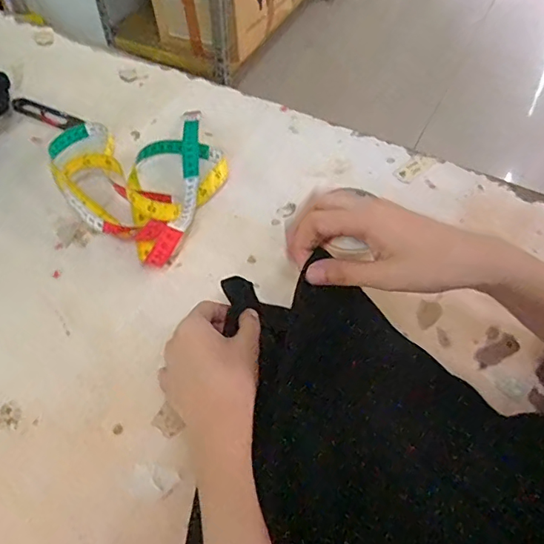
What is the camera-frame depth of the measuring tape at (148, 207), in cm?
53.7
